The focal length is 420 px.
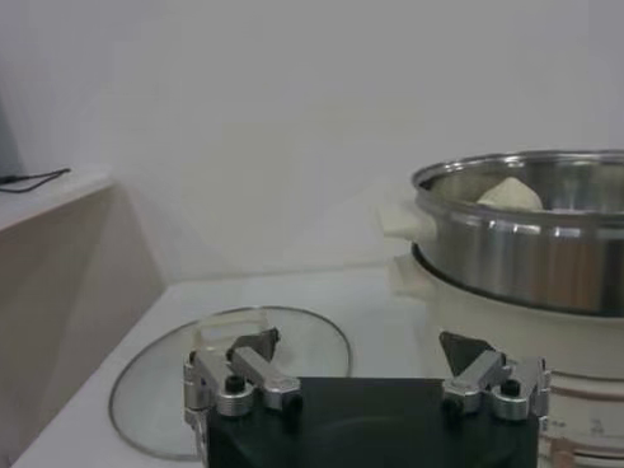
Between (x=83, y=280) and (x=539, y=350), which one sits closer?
(x=539, y=350)

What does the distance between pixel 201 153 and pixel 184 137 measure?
36 mm

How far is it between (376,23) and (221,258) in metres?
0.480

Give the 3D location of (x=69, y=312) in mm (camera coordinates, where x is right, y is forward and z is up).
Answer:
(-474, 854, -153)

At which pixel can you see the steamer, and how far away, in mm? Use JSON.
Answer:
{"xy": [586, 256], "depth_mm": 268}

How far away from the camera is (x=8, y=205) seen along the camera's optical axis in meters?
0.572

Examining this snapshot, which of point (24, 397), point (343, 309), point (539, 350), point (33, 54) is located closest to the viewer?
point (539, 350)

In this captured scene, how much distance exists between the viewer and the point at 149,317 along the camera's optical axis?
68.0 centimetres

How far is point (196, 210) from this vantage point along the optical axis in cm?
76.2

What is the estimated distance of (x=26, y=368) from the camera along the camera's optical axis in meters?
0.906

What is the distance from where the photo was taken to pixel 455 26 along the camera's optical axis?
62.9 cm

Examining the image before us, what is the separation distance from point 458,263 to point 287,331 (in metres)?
0.312

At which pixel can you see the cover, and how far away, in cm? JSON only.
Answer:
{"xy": [165, 391], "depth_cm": 49.2}

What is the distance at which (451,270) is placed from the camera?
1.140 feet

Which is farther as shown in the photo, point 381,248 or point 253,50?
point 381,248

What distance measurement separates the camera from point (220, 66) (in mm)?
680

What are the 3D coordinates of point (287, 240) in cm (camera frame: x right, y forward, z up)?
(-4.2, 76.6, -1.3)

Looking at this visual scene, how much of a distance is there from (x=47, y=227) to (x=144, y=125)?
0.272m

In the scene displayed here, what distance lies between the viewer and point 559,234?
272mm
